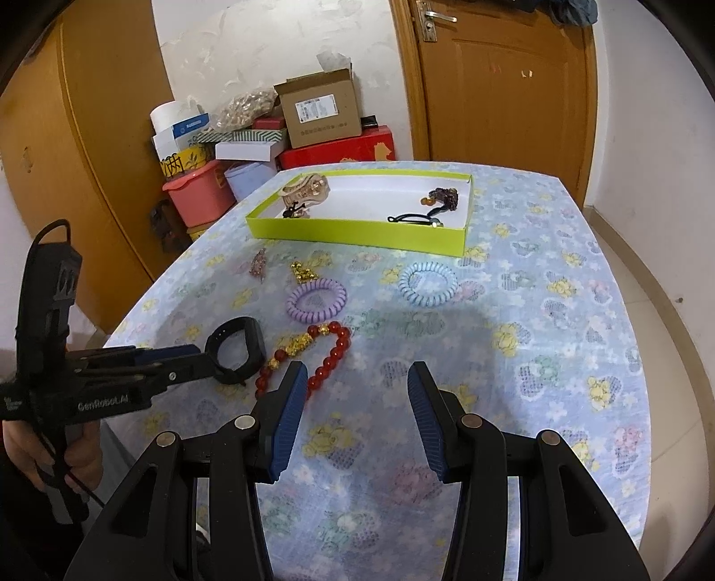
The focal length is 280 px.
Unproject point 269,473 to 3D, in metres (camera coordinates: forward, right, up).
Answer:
(0.062, -0.024, -0.048)

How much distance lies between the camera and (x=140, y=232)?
2.306 feet

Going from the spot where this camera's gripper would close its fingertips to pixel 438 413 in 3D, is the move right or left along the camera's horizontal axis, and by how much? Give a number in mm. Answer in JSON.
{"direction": "right", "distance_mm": 26}

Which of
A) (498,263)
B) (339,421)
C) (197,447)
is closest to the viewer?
(197,447)

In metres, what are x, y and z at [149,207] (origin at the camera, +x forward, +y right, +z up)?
(0.733, -0.728, 0.329)

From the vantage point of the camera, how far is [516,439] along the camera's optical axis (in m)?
0.069

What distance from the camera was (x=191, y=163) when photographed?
74.7 cm

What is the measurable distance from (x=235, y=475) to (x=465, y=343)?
0.175 m

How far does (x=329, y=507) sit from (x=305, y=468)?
0.099 feet

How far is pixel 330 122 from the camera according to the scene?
2.522 feet

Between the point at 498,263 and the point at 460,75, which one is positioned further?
the point at 460,75

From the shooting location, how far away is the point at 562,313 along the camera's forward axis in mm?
186

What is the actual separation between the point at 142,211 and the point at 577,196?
6.138 ft

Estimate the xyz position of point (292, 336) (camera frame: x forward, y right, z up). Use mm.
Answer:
(222, -52, -30)

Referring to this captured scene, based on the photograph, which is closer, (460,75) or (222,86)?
(460,75)

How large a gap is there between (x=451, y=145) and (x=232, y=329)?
3.421 feet

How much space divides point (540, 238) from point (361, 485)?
0.300 metres

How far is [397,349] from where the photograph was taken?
0.197m

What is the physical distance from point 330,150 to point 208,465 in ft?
3.090

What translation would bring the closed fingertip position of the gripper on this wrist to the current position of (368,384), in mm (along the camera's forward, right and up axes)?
(53, 7, -21)

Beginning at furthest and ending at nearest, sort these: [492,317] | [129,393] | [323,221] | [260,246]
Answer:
[260,246] → [323,221] → [492,317] → [129,393]

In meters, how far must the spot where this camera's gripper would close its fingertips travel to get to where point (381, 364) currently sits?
0.064

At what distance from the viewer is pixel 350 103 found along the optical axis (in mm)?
722

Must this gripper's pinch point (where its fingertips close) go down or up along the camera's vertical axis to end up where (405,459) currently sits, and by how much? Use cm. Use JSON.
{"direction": "down", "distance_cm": 5.7}

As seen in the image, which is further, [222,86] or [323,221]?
[222,86]

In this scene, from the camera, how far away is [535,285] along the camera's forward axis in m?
0.212

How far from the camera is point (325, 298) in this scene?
0.247 metres
